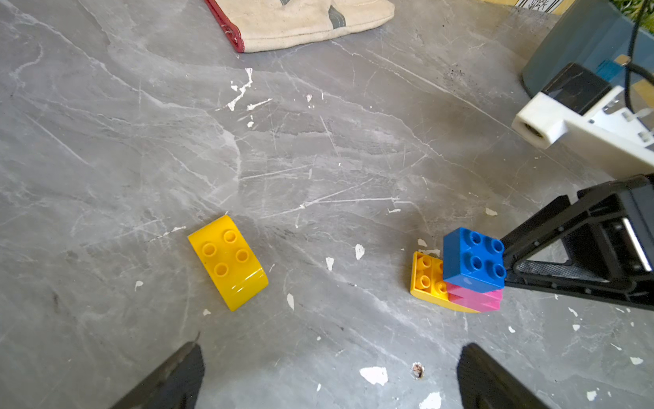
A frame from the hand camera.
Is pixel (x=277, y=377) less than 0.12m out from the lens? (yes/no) No.
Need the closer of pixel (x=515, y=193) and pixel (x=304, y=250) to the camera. pixel (x=304, y=250)
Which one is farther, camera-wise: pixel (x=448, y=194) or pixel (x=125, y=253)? Pixel (x=448, y=194) is deeper.
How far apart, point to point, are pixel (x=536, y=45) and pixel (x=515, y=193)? approx 0.363m
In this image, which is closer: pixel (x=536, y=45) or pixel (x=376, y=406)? Pixel (x=376, y=406), by the look of it.
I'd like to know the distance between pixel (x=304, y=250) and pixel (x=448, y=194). My estimate is 0.171m.
